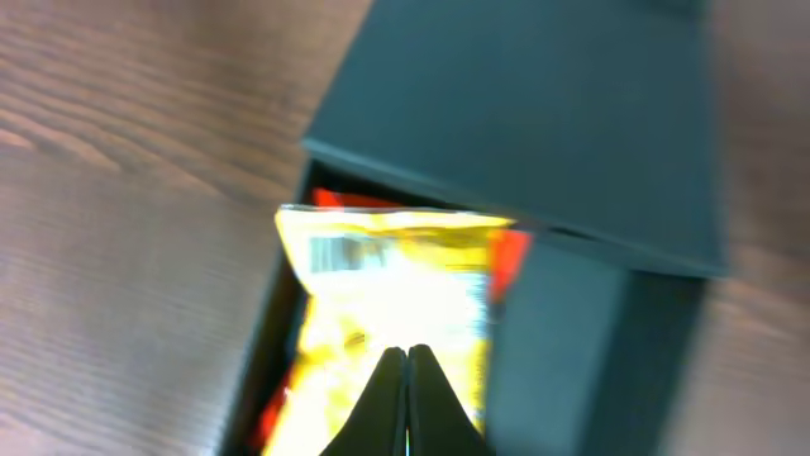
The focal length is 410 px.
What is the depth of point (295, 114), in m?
0.264
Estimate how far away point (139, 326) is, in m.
0.262
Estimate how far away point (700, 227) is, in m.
0.183
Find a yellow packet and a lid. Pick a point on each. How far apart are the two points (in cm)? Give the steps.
Yellow packet: at (392, 267), depth ≈ 19.0 cm
Lid: at (519, 107), depth ≈ 19.9 cm
Difference in the image plane ≈ 9.8 cm
Depth difference = 19.9 − 19.0 = 0.9 cm
Straight-line distance = √(difference in the image plane² + depth difference²) = √(9.8² + 0.9²) = 9.8 cm
